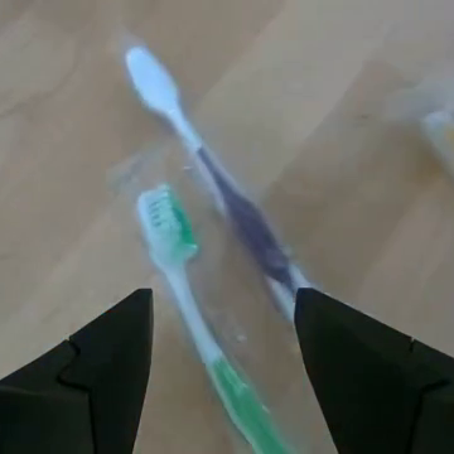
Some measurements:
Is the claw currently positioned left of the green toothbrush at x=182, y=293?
no
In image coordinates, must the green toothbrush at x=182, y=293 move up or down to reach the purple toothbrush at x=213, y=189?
up
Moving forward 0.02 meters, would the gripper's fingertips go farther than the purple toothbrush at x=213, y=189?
no
